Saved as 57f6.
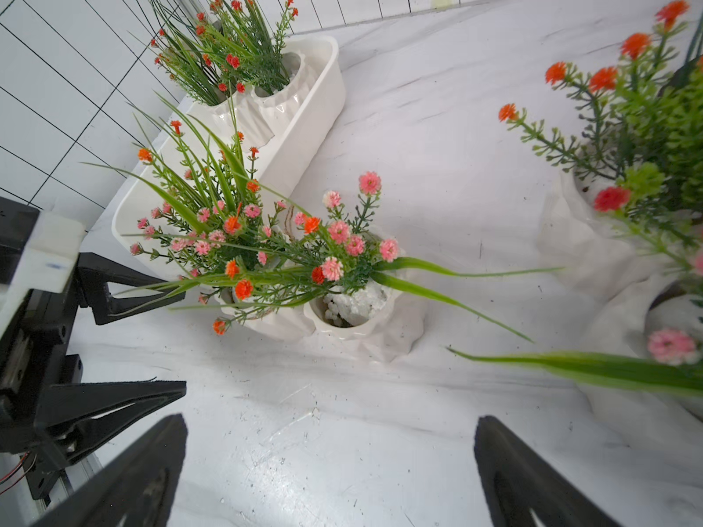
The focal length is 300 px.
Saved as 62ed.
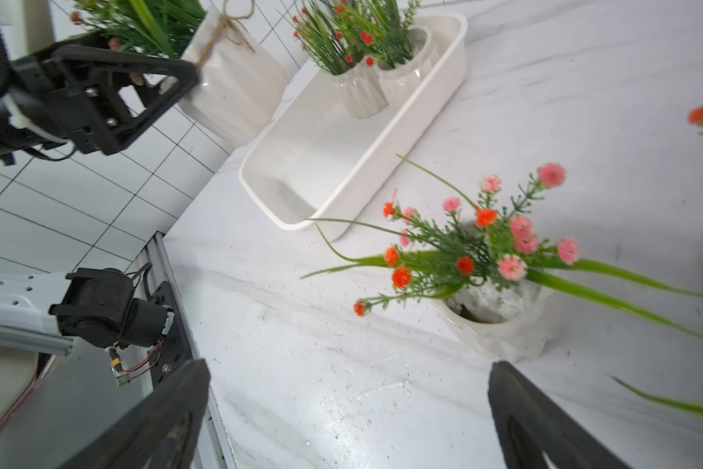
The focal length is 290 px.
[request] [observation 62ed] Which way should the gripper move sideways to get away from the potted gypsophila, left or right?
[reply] left
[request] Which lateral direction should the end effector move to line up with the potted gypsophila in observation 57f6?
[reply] right
